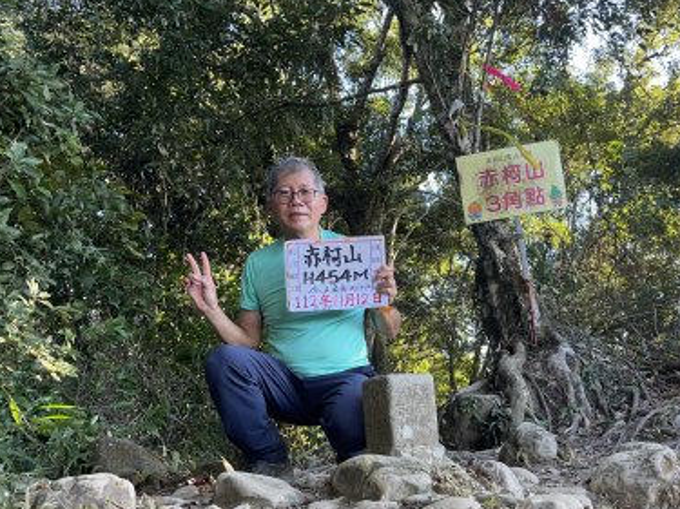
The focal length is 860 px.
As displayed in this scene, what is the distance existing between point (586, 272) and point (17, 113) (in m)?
3.83

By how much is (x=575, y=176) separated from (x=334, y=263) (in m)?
5.02

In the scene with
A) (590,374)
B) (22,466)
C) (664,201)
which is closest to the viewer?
(22,466)

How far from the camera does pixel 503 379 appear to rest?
4453 millimetres

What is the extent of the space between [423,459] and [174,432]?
7.49ft

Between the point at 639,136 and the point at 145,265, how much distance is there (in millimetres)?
5373

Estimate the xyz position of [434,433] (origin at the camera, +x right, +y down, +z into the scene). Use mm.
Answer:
(367, 698, 3315)

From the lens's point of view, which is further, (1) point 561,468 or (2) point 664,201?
(2) point 664,201

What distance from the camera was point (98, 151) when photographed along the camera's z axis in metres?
5.55

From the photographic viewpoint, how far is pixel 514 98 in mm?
8253

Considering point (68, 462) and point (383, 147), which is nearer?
point (68, 462)

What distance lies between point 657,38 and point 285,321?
704 centimetres

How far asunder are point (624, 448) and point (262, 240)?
3507 mm

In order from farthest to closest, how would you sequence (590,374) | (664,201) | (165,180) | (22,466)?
(664,201)
(165,180)
(590,374)
(22,466)

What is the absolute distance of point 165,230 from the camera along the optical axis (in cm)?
586

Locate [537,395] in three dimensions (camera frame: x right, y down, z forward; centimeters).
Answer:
(103, 73, 443)

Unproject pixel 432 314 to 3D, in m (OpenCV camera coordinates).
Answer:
(0.88, 0.57, 8.17)

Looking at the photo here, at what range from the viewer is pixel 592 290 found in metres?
5.66

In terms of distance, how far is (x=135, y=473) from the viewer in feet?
11.5

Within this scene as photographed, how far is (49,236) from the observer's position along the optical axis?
3.98 meters

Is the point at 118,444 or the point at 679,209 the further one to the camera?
the point at 679,209

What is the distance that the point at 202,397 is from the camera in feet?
17.5

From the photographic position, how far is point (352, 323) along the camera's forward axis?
3.62 metres
